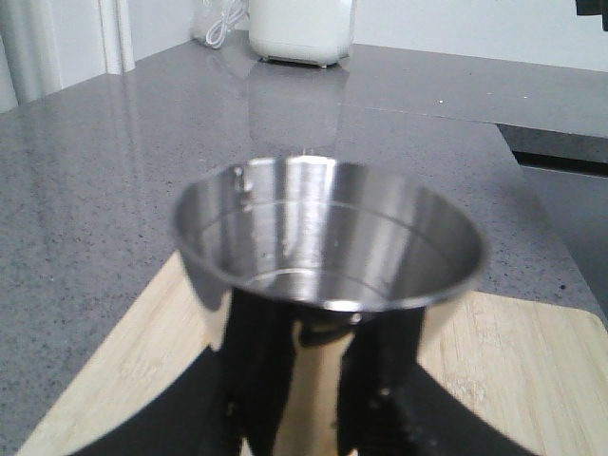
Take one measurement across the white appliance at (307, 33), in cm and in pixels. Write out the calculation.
Actual span: about 20.6 cm
Opposite edges: (249, 33), (352, 33)
Span in the image = 352 - 249 = 103 px
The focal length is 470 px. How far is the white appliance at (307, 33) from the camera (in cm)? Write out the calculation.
Distance from the camera = focal length * actual span / span in the image = 470 * 20.6 / 103 = 94.0 cm
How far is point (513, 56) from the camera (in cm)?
119.4
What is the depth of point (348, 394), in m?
0.068
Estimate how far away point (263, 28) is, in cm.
91.5
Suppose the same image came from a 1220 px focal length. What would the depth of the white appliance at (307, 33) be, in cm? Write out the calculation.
Distance from the camera = focal length * actual span / span in the image = 1220 * 20.6 / 103 = 244.0 cm
